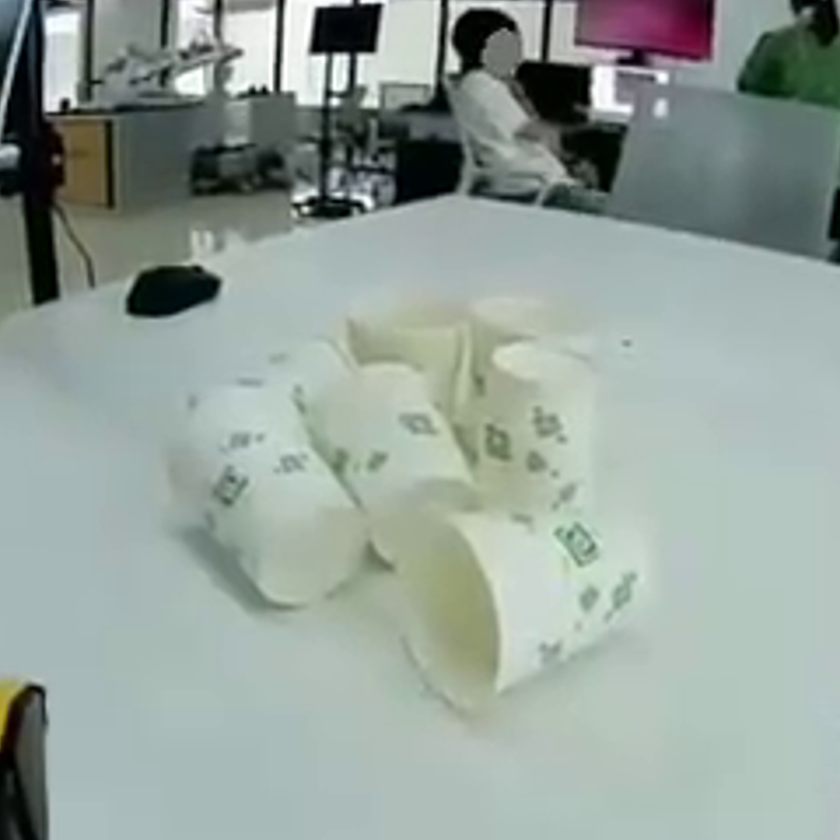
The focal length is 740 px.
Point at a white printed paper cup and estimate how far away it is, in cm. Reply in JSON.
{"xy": [530, 425], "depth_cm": 34.2}
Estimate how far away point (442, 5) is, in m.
5.245
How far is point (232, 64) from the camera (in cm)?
529.4
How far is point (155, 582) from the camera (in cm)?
30.7
